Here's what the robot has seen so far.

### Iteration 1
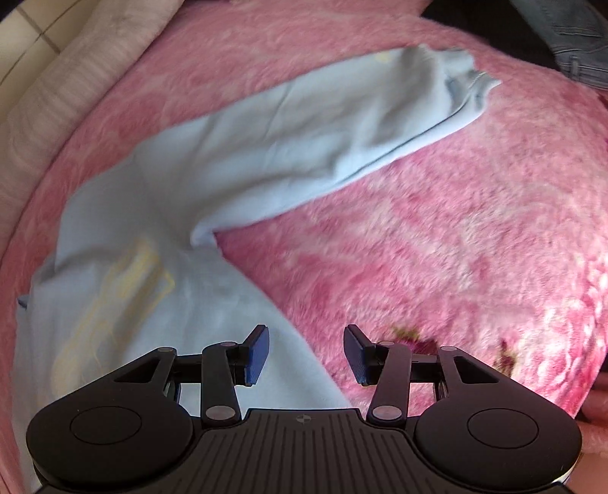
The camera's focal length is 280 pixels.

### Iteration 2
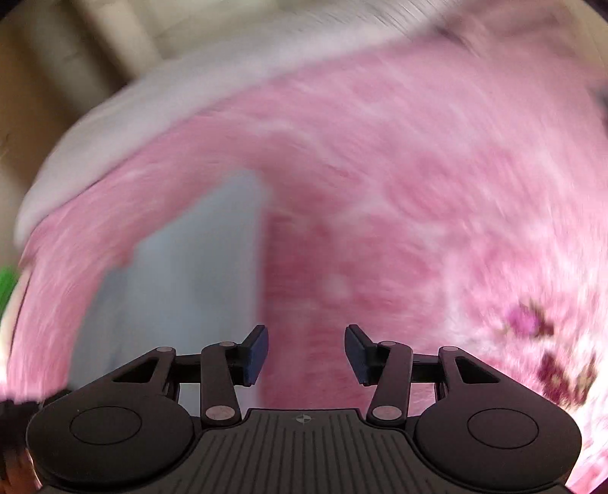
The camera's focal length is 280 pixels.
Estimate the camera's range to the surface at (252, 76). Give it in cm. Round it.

approximately 53 cm

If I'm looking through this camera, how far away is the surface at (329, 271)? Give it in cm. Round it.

approximately 27 cm

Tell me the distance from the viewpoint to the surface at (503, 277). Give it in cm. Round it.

approximately 21 cm

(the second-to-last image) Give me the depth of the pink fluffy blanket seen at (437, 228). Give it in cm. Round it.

approximately 22 cm

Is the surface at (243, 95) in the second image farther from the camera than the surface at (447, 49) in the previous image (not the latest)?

yes

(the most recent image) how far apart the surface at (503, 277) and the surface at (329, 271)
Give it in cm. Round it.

approximately 17 cm

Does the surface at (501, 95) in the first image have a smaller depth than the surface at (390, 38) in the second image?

yes

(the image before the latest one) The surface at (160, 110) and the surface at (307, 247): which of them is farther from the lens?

the surface at (160, 110)

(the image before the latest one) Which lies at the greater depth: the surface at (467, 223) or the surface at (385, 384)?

the surface at (467, 223)

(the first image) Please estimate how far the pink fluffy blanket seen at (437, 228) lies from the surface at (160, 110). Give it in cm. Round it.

approximately 38 cm

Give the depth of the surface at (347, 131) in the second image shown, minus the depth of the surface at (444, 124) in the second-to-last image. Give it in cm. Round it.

15 cm

